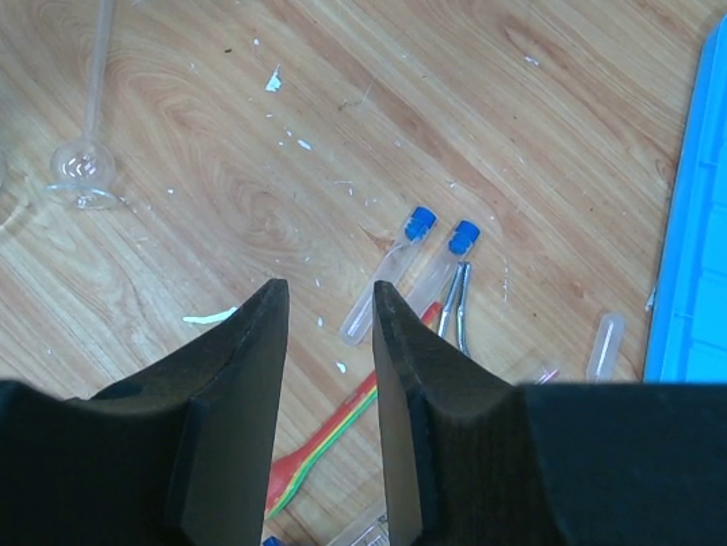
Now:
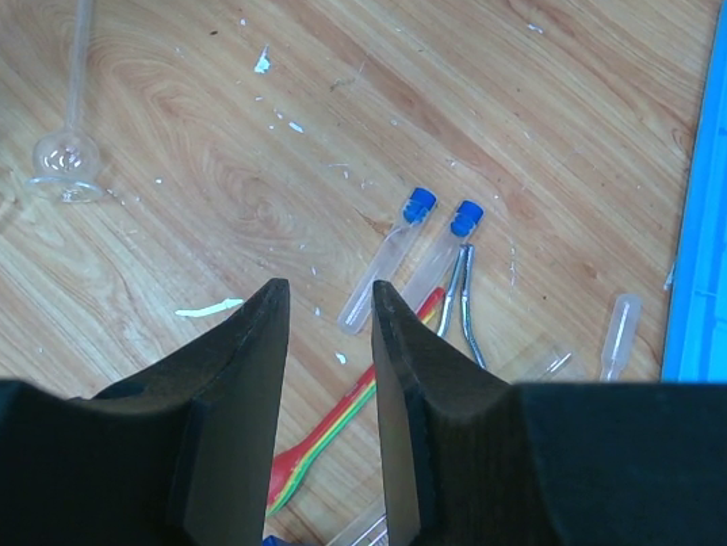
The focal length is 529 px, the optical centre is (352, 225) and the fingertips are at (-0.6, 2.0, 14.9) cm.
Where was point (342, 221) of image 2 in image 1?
[345, 236]
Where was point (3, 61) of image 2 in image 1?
[21, 69]
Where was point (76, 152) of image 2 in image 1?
[92, 160]
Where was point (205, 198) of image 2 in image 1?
[214, 209]
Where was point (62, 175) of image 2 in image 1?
[79, 182]
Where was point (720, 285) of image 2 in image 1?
[697, 307]
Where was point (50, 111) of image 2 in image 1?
[66, 120]
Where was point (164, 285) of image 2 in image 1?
[172, 292]
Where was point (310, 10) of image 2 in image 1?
[321, 33]
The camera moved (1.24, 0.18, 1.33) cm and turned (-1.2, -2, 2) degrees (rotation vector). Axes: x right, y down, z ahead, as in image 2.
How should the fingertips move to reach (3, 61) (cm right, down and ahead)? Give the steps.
In image 1: (21, 69)
Lens distortion: small
Corrected for the turn = (21, 69) rotated by (1.2, 2, -2) degrees = (39, 71)
Shift in x = 39 - 3 = 36 px
Pixels from centre = 39 - 352 = -313 px
Depth = (focal length * move right - pixels from centre * move ahead) / shift = (529 * 1.24 - (-313) * 1.33) / 36 = (655.96 - (-416.29)) / 36 = 1072.25 / 36 = 29.8 cm
Right of the camera ≈ -20.0 cm
Down from the camera ≈ -9.3 cm
Offset = (right, down, depth) - fingertips = (-20.0, -9.3, 29.8) - (-0.6, 2.0, 14.9) = (-19.4, -11.3, 14.9) cm
Between the fingers? no
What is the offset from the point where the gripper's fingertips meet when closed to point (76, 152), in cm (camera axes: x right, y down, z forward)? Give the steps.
In image 1: (92, 160)
Lens distortion: small
Corrected for the turn = (92, 160) rotated by (1.2, 2, -2) degrees = (112, 159)
Shift in x = 112 - 76 = 36 px
Pixels from centre = 112 - 352 = -240 px
Depth = (focal length * move right - pixels from centre * move ahead) / shift = (529 * 1.24 - (-240) * 1.33) / 36 = (655.96 - (-319.2)) / 36 = 975.16 / 36 = 27.1 cm
Right of the camera ≈ -14.3 cm
Down from the camera ≈ -3.8 cm
Offset = (right, down, depth) - fingertips = (-14.3, -3.8, 27.1) - (-0.6, 2.0, 14.9) = (-13.7, -5.8, 12.2) cm
Between the fingers? no
